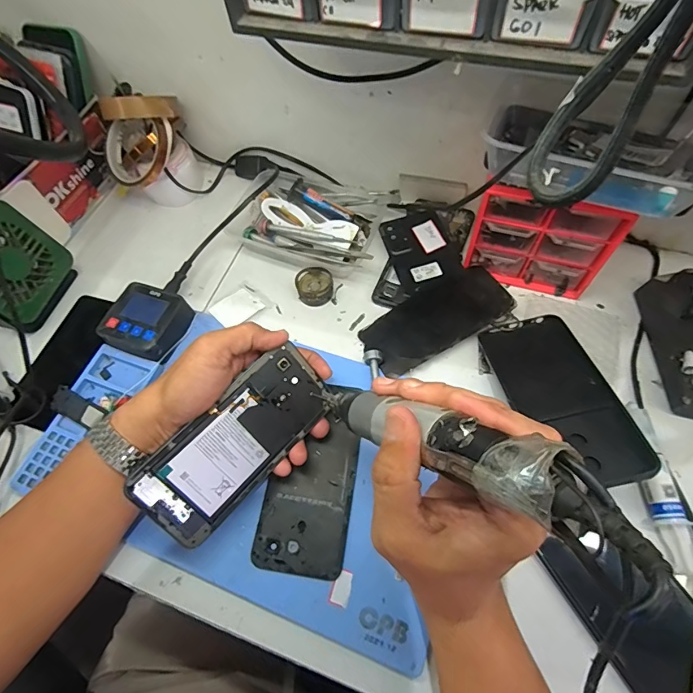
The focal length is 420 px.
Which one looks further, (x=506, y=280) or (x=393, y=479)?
(x=506, y=280)

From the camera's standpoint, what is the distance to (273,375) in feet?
1.139

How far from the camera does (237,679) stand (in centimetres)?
43.3

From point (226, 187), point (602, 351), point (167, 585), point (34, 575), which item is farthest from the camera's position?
point (226, 187)

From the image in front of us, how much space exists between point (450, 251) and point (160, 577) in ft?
1.372

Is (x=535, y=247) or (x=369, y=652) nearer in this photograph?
(x=369, y=652)

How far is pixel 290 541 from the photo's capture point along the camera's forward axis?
34.2 cm

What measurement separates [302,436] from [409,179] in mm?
318

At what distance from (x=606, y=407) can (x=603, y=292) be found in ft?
0.521

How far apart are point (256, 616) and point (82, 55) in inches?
24.32

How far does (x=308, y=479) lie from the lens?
36.5 centimetres

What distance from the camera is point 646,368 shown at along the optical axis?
15.79 inches

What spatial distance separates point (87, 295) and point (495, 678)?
51.4 centimetres

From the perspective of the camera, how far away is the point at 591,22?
0.231m

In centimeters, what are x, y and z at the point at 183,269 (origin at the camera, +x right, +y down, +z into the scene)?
(-17.9, -8.5, 46.1)

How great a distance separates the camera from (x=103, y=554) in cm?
32.4

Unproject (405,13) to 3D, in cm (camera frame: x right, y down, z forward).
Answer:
(3.6, -20.6, 25.9)

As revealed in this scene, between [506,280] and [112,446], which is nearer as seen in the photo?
[112,446]

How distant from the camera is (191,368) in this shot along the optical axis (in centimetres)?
30.0

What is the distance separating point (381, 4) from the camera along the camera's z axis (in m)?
0.256

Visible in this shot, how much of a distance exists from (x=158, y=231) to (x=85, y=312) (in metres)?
0.128

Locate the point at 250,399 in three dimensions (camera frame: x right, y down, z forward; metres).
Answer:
(-0.077, 0.042, 0.336)

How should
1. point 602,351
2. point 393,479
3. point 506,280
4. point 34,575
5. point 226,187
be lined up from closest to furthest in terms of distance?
point 393,479 → point 34,575 → point 602,351 → point 506,280 → point 226,187
